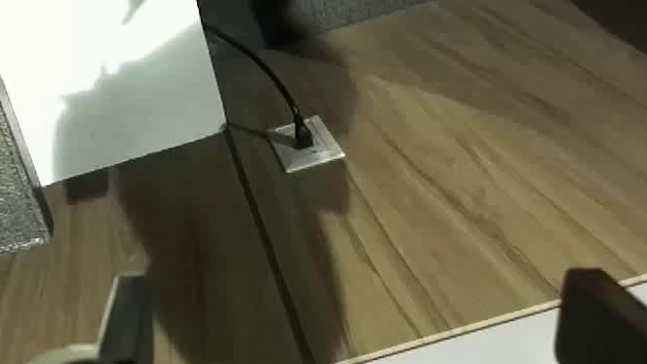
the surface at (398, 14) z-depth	145 centimeters
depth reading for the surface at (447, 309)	74 centimeters
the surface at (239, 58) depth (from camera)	142 centimeters
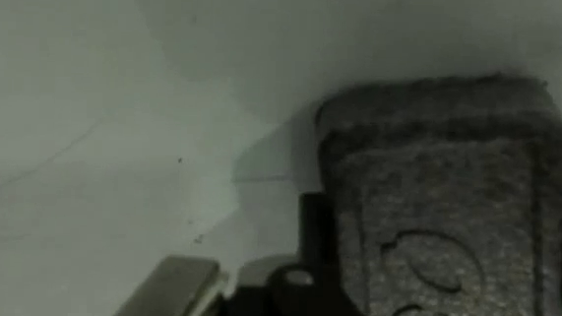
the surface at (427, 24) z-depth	16 centimeters
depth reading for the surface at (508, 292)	15 centimeters
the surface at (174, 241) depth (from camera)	19 centimeters
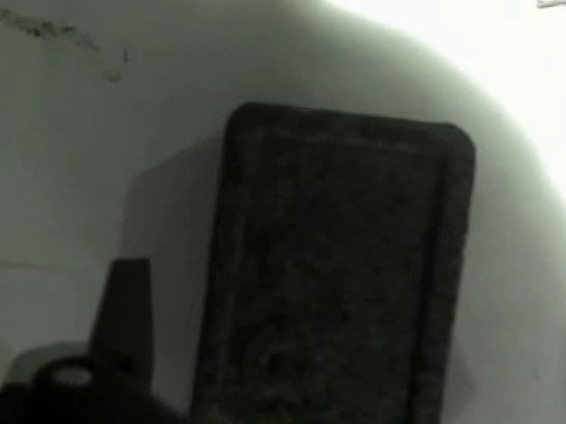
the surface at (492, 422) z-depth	19 centimeters
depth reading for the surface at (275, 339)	17 centimeters
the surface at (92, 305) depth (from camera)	20 centimeters
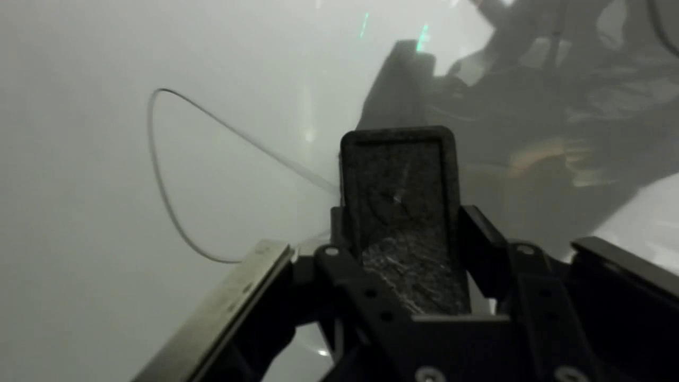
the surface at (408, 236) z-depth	16 centimeters
